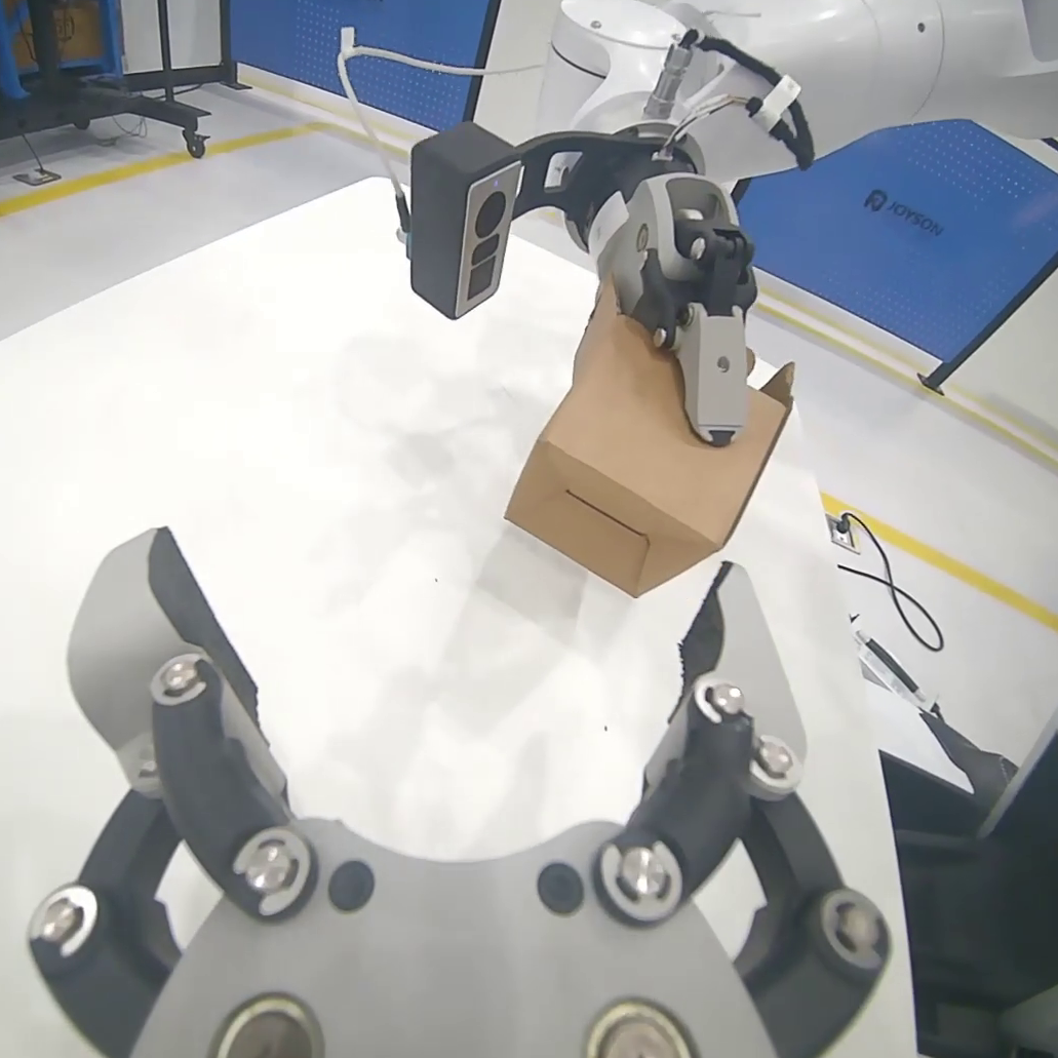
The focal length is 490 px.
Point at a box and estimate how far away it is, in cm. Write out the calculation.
Pixel: (619, 485)
Edges: (556, 411), (750, 496)
Apparent size = sqrt((750 - 556)^2 + (496 - 411)^2) = 212 px
Real size ≈ 8.0 cm
Distance from the camera = focal length * real size / apparent size = 490 * 8.0 / 212 = 18.5 cm
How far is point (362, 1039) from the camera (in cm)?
4.6
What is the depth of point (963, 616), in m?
1.395
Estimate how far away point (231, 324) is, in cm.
35.4
